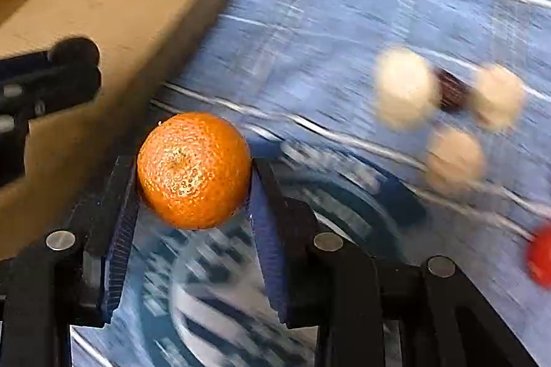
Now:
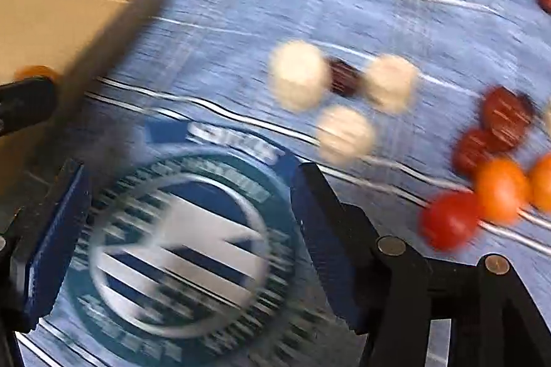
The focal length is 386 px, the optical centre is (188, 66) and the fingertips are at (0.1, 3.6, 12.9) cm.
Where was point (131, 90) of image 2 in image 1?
[211, 102]
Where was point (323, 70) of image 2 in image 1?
[431, 83]
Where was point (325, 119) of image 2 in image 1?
[432, 139]
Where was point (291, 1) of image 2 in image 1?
[381, 0]
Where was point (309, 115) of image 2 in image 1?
[415, 135]
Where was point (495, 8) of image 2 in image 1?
out of view
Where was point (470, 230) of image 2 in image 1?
out of view
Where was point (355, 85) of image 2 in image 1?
[462, 100]
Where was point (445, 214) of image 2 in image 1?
[549, 248]
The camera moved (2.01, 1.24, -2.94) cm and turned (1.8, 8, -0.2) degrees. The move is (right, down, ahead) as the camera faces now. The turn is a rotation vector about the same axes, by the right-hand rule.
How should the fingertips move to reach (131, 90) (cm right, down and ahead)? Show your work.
Same point in image 1: (211, 102)
Lens distortion: small
Corrected for the turn = (211, 102) rotated by (-1.8, -8, 0.2) degrees = (157, 114)
Shift in x = 157 − 131 = 26 px
Pixels from centre = 157 − 188 = -31 px
Depth = (focal length × move right − pixels from centre × move ahead) ÷ shift = (386 × 2.01 − (-31) × (-2.94)) ÷ 26 = (775.86 − 91.14) ÷ 26 = 684.72 ÷ 26 = 26.3 cm
Right of the camera = (x − centre x) × depth ÷ focal length = (131 − 188) × 26.3 ÷ 386 = -3.9 cm
Down from the camera = (y − centre y) × depth ÷ focal length = (90 − 66) × 26.3 ÷ 386 = 1.6 cm
From the fingertips = (right, down, depth) − fingertips = (-3.9, 1.6, 26.3) − (0.1, 3.6, 12.9) = (-4.0, -2.0, 13.4) cm
Between the fingers? no
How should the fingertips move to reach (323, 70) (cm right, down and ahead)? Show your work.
Same point in image 1: (431, 83)
Lens distortion: too large to triangulate
Estimated depth ≈ 20.1 cm
Right of the camera ≈ 7.4 cm
Down from the camera ≈ 0.2 cm
From the fingertips = (right, down, depth) − fingertips = (7.4, 0.2, 20.1) − (0.1, 3.6, 12.9) = (7.3, -3.4, 7.2) cm
Between the fingers? no
